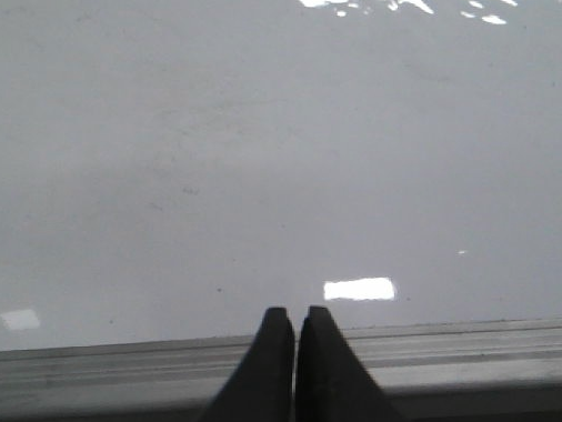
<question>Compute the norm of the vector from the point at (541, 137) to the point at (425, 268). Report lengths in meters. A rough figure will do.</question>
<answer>0.06 metres.</answer>
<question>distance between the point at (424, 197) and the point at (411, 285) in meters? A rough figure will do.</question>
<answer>0.03 metres.</answer>
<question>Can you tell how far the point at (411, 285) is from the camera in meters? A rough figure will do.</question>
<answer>0.18 metres.</answer>
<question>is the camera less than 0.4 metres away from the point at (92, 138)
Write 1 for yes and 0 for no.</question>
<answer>1</answer>
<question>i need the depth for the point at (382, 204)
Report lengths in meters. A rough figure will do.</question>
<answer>0.19 metres.</answer>
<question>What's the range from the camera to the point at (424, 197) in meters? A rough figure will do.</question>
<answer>0.19 metres.</answer>
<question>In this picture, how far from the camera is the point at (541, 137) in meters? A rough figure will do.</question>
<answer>0.19 metres.</answer>
